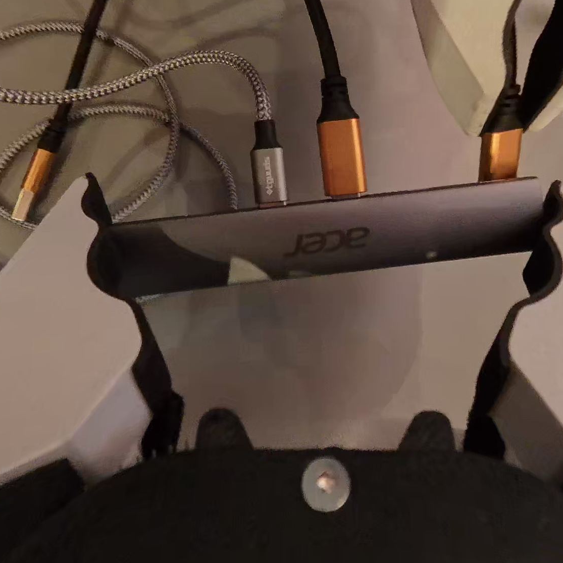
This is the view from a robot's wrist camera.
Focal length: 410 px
Q: The surface at 118,186 is how far from the camera? I need it in millimetres.
A: 184 mm
Q: What's the spatial distance between the surface at 358,109 and the surface at 227,395? I need it in millimetres.
A: 145 mm
Q: need distance the surface at 159,37 to the surface at 118,186
I need it in millimetres.
A: 74 mm
Q: Find the depth of the surface at 392,357. I need it in millimetres.
A: 191 mm
